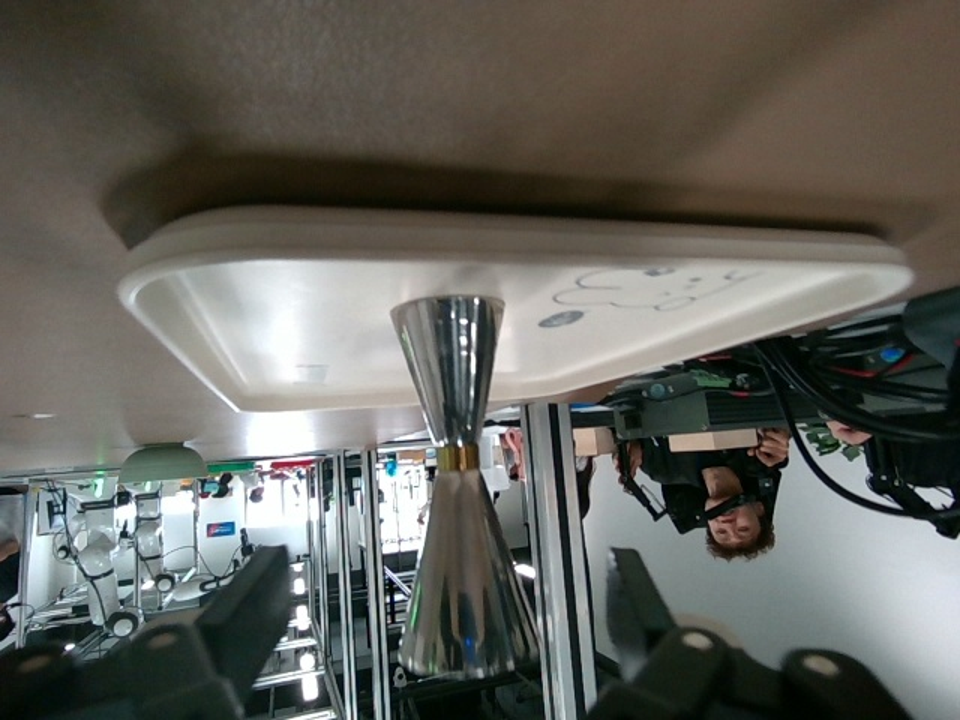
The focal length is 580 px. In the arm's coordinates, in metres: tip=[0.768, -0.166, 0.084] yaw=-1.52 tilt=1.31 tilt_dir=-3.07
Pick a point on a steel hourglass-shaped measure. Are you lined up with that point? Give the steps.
Steel hourglass-shaped measure: at (452, 494)
Spot straight below the gripper: (421, 285)
Error right in the picture ≈ 0.002 m
Error up in the picture ≈ -0.027 m
Picture right, in the arm's axes = (cos(yaw), sin(yaw)) = (cos(-1.52), sin(-1.52)) = (0.051, -0.999)
Picture up, in the arm's axes = (-sin(yaw), cos(yaw)) = (0.999, 0.051)
Move = error right × picture right + error up × picture up = 0.002 × (0.051, -0.999) + (-0.027) × (0.999, 0.051) = (-0.027, -0.003) m
New position = tip + move = (0.768, -0.166) + (-0.027, -0.003) = (0.741, -0.169) m
Length of the move = √((-0.027)² + (-0.003)²) = 0.027 m
Lined up (within 0.02 m)? 0.027 ≥ 0.02, so no
